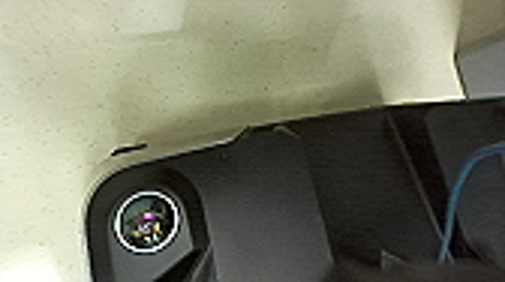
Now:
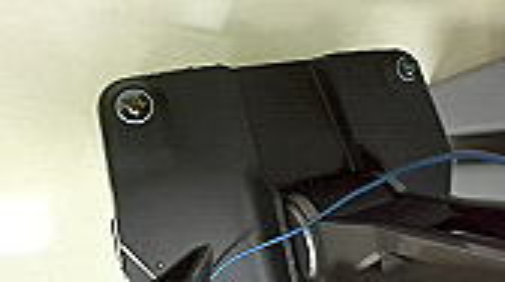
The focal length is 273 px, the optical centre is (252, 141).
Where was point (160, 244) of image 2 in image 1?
out of view
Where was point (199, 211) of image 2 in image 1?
out of view
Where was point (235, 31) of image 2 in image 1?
[268, 51]
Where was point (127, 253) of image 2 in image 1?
out of view
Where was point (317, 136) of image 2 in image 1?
[410, 231]
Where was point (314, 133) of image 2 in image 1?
[406, 226]
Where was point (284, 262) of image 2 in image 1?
out of view
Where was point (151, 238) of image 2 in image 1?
out of view
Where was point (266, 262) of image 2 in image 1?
out of view
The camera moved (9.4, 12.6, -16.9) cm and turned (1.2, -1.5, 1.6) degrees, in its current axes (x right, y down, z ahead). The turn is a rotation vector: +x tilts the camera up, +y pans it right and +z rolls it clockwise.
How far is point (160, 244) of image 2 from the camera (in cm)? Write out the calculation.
Same point in image 1: out of view, so can't triangulate
Depth by eye ~ 38.8 cm
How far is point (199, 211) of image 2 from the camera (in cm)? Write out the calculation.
Same point in image 1: out of view, so can't triangulate
Depth by eye ~ 40.5 cm
